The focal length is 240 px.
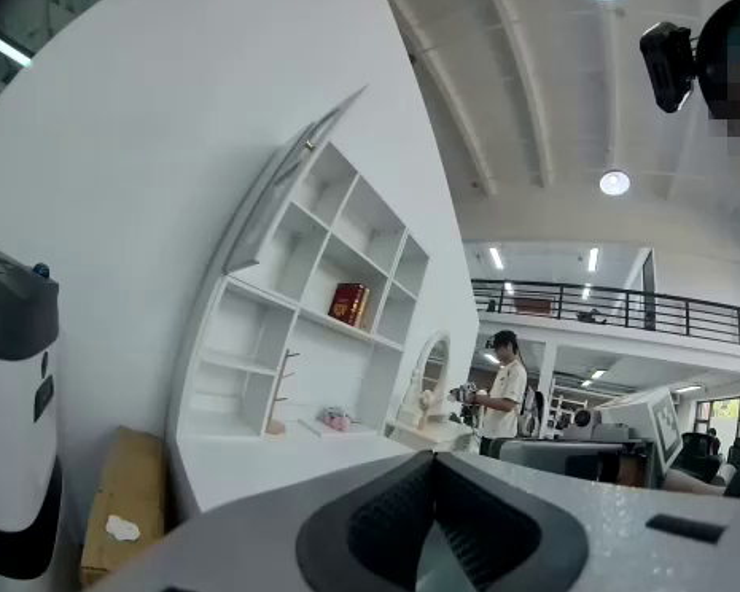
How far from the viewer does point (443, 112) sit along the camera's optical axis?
13.874ft

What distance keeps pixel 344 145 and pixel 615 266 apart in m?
6.60

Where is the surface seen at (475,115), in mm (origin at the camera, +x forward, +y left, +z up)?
(4026, -1848, 3711)

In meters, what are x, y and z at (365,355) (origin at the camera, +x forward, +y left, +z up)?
(1.470, 0.037, -0.366)

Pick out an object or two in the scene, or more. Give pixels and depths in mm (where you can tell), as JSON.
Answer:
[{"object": "cardboard box", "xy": [124, 505]}, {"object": "cabinet door", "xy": [293, 172], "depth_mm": 610}]

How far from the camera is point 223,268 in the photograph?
71.3 cm

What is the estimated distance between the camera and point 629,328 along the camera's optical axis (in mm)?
2658

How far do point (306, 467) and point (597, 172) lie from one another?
645.5 cm

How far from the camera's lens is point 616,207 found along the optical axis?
3.56m

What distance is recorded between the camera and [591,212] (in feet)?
13.05

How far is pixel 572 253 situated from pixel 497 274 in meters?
2.04

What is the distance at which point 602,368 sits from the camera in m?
3.82

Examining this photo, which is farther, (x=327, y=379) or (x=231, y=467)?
(x=327, y=379)

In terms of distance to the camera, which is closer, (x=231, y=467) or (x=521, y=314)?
(x=231, y=467)

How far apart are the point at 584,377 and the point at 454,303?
205.84 inches

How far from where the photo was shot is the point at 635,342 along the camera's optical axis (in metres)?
2.54

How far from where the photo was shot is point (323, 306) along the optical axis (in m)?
1.24

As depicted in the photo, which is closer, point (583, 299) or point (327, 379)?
point (327, 379)
